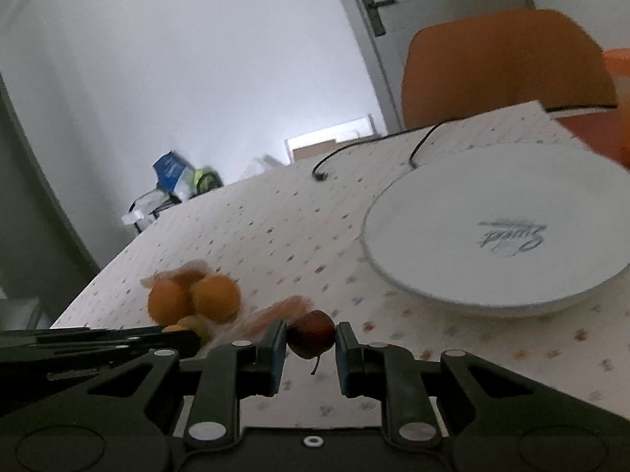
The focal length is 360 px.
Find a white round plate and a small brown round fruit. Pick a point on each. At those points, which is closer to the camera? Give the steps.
White round plate: pixel (517, 230), depth ≈ 23.2 cm
Small brown round fruit: pixel (312, 333), depth ≈ 12.8 cm
Compare the depths: 12.8 < 23.2
Closer: small brown round fruit
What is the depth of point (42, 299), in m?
2.01
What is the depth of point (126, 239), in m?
2.48
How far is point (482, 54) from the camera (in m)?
0.59
